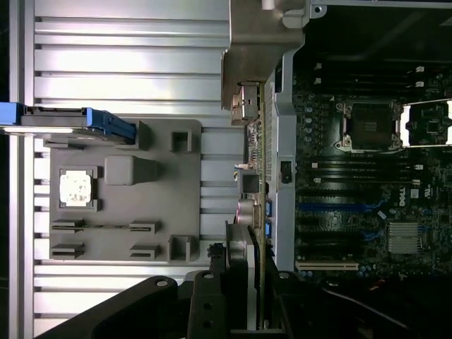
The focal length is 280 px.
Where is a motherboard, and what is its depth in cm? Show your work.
Position in the image: (374, 123)
Edge pixels: (372, 63), (372, 277)
Apparent span = 277 − 63 = 214 px
True span ≈ 30.6 cm
Depth = focal length × true span ÷ apparent span = 280 × 30.6 ÷ 214 = 40.0 cm
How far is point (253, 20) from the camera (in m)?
0.099
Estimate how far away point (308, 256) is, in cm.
39.5
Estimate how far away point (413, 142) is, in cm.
39.6
